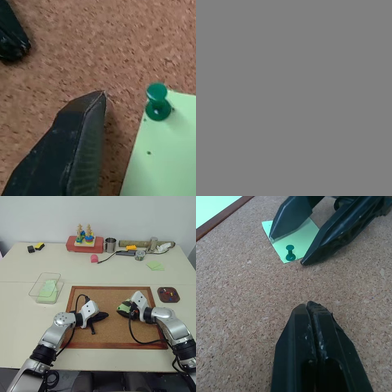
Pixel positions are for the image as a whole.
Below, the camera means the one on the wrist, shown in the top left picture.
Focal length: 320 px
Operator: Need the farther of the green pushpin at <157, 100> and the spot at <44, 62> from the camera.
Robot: spot at <44, 62>
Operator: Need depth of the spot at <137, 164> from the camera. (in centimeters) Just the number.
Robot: 10.1
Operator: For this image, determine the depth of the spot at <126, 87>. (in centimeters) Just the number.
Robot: 11.6
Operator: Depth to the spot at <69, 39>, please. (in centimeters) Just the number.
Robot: 13.2
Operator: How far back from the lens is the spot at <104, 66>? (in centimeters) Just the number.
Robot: 12.2
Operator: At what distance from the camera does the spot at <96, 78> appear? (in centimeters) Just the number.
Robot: 12.0
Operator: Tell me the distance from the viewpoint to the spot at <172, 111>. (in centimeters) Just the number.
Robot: 10.9
